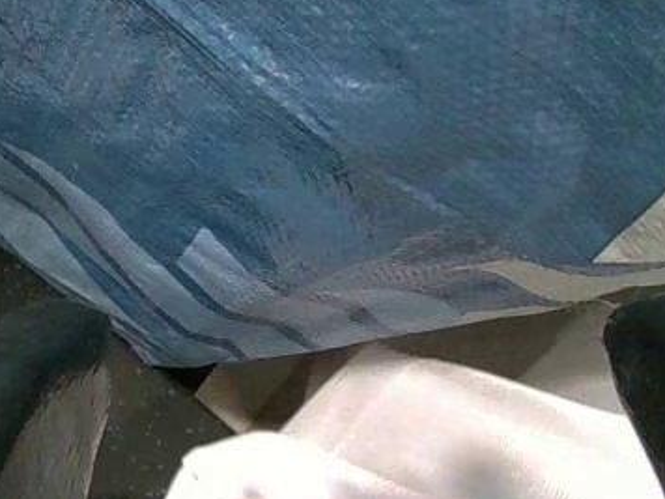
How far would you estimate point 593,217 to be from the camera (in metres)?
0.176

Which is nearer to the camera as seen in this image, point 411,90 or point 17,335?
point 17,335

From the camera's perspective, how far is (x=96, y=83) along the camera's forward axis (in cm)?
20.1

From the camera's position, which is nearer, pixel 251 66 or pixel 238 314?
pixel 251 66

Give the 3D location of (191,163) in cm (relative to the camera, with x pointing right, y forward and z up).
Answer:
(-4.0, 21.2, 2.4)

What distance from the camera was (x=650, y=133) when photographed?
15.2cm

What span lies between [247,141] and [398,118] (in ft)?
0.145

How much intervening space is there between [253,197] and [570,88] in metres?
0.095

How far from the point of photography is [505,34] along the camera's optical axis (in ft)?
0.472

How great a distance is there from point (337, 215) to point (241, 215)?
1.31 inches

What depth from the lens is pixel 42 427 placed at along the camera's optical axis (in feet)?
0.230

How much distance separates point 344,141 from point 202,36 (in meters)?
0.040

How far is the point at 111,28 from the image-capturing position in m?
0.182

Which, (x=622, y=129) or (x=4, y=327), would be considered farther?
(x=622, y=129)

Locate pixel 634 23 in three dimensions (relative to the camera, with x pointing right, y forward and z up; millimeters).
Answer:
(51, 135, 38)

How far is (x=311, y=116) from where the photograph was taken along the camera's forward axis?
17.6 centimetres

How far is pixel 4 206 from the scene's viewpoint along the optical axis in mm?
338

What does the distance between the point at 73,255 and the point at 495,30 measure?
260mm

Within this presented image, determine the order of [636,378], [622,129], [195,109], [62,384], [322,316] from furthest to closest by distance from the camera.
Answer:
1. [322,316]
2. [195,109]
3. [622,129]
4. [636,378]
5. [62,384]

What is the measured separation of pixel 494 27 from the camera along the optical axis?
14.4 cm

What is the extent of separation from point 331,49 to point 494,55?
0.033 metres

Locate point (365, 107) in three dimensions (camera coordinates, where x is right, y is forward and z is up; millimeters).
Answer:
(7, 169, 31)

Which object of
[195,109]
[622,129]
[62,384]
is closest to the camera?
[62,384]
